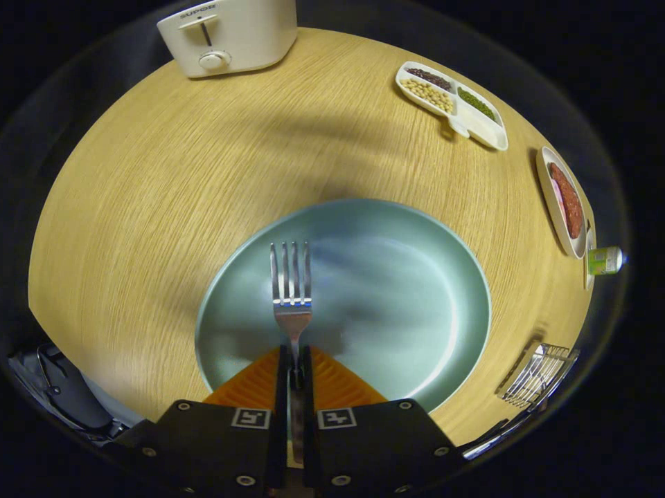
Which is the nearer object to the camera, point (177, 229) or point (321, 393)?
point (321, 393)

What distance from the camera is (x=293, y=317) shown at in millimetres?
129

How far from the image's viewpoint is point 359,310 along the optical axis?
151mm

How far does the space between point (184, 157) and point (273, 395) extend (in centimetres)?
21.4

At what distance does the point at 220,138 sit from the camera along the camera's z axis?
0.16 meters

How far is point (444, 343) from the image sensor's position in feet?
0.50

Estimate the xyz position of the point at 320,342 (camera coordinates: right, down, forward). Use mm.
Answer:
(-6, 74, 144)

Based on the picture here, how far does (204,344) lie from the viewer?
112mm

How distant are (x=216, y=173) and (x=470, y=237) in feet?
0.74

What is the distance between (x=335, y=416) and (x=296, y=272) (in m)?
0.09

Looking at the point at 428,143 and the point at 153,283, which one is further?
the point at 428,143

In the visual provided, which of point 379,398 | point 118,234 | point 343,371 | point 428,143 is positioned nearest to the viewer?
point 379,398

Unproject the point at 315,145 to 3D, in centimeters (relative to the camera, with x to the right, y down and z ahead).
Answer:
(-1.1, -9.9, 17.2)

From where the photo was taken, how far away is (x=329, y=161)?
17.1cm

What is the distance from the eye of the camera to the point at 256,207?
156mm

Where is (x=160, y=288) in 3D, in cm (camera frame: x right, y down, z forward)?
(-13.2, 3.5, 13.6)

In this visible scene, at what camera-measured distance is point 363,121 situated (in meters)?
0.18

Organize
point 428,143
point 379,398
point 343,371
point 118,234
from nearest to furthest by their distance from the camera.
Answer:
point 379,398 → point 343,371 → point 118,234 → point 428,143

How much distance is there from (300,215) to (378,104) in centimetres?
18.1

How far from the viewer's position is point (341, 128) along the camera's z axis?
17.8cm

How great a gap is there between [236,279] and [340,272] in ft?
0.22

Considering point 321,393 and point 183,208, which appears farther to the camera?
point 183,208

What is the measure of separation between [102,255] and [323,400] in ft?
0.75
